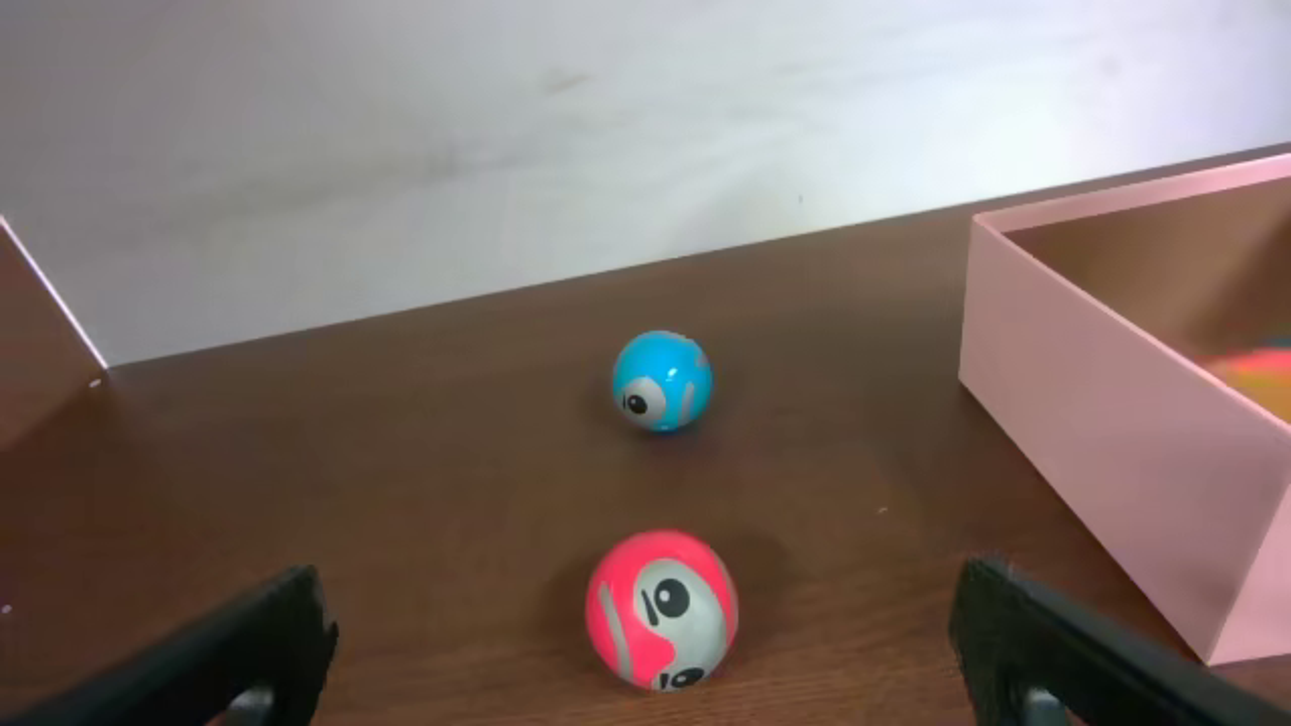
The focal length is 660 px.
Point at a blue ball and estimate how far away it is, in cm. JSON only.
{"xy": [660, 366], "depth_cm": 37.0}
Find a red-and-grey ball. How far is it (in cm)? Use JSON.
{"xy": [660, 614], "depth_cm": 22.6}
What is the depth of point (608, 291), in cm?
58.8
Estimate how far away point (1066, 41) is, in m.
0.543
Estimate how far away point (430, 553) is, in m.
0.346
